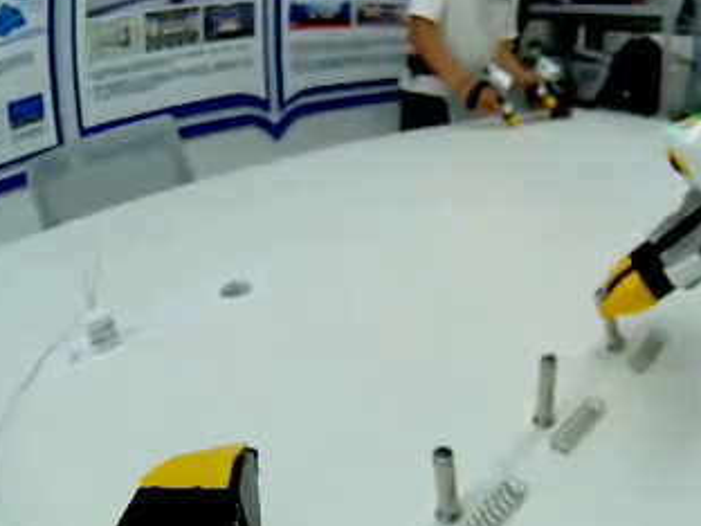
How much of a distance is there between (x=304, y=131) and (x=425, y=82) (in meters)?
1.037

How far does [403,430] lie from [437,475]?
94 millimetres

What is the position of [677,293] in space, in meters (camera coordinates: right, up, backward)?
(0.340, -0.038, -0.416)

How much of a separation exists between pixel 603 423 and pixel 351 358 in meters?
0.215

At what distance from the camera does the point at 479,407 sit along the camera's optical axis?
33.4cm

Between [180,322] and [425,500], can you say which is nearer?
[425,500]

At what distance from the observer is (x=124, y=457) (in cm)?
32.4

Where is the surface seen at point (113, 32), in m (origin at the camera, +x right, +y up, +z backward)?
(-1.125, 0.930, -1.741)

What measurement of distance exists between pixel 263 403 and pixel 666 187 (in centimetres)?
77.9

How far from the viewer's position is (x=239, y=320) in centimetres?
49.3

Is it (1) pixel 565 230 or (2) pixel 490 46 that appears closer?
(1) pixel 565 230

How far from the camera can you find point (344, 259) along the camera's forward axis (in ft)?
1.969

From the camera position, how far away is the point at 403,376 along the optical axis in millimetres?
382

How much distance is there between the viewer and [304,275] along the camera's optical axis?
0.571 metres

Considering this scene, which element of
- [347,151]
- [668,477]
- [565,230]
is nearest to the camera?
[668,477]

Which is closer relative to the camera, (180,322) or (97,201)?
(180,322)

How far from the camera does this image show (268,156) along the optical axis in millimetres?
2418

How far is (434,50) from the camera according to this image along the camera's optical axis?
136.3 cm

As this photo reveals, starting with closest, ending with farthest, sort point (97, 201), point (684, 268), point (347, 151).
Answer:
point (684, 268)
point (97, 201)
point (347, 151)

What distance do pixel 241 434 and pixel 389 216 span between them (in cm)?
45.5

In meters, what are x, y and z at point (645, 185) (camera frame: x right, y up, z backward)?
(0.540, 0.143, -0.748)

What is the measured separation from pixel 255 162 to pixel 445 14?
1.320m

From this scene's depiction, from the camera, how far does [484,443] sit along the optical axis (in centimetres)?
30.1
